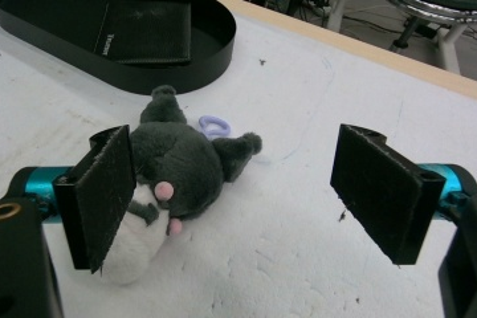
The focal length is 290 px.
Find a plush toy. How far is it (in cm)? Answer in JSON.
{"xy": [186, 163], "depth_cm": 16.2}
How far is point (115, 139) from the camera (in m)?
0.094
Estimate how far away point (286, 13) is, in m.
1.603
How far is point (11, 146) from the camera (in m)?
0.219
